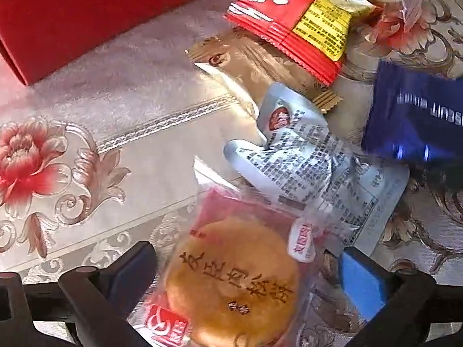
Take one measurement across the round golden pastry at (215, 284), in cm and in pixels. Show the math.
Actual size ~ 5.2 cm
Edge pixels: (164, 284), (298, 284)
Size in the image = 298 - 164 = 134 px
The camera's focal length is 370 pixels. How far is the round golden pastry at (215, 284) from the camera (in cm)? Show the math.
Depth = focal length * actual size / size in the image = 370 * 5.2 / 134 = 14.4 cm
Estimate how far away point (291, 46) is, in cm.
20.2
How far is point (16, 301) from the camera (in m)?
0.07
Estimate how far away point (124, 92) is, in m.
0.19
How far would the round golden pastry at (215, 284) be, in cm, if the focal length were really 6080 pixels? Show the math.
Depth = focal length * actual size / size in the image = 6080 * 5.2 / 134 = 235.9 cm
